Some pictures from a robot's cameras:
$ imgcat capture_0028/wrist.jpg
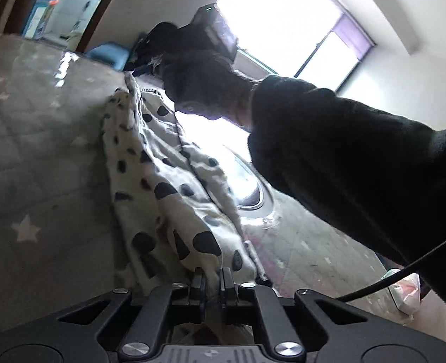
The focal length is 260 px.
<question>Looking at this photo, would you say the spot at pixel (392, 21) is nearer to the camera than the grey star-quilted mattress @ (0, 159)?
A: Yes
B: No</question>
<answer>B</answer>
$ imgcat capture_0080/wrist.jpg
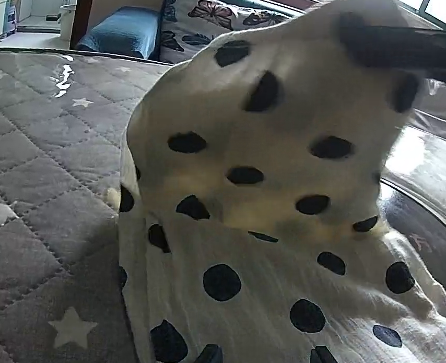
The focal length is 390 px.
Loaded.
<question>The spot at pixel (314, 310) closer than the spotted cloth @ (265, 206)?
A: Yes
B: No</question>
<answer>A</answer>
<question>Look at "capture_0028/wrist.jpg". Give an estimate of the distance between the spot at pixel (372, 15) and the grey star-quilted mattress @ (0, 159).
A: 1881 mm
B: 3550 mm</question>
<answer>B</answer>
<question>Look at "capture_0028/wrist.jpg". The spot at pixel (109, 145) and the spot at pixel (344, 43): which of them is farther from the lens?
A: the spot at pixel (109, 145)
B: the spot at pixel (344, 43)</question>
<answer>B</answer>
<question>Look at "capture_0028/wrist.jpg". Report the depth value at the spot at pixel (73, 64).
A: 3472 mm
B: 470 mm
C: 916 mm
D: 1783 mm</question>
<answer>B</answer>
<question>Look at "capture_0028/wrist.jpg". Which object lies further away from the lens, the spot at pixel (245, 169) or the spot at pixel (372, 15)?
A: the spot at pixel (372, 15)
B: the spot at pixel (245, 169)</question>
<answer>A</answer>
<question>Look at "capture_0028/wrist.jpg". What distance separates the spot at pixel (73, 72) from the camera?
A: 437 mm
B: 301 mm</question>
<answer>A</answer>
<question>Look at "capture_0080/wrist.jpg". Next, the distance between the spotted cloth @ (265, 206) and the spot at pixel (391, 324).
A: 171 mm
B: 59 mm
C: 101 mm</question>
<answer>C</answer>
